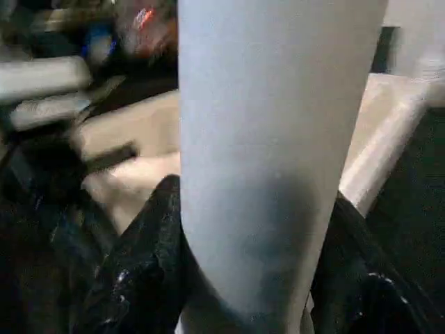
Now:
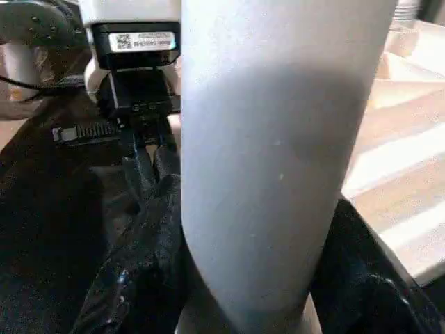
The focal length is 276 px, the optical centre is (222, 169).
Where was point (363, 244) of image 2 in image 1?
on the gripper
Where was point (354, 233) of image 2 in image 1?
on the gripper
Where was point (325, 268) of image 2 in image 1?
on the gripper
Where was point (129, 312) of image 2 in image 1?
on the gripper
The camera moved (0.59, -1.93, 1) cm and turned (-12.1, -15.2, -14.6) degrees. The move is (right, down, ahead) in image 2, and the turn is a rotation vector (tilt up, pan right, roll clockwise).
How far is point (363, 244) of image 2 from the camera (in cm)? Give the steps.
Same point in image 1: it moves with the camera, so can't triangulate
Depth by eye ≈ 6.2 cm
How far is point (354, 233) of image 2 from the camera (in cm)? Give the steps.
Same point in image 1: it moves with the camera, so can't triangulate
Depth by eye ≈ 6.5 cm
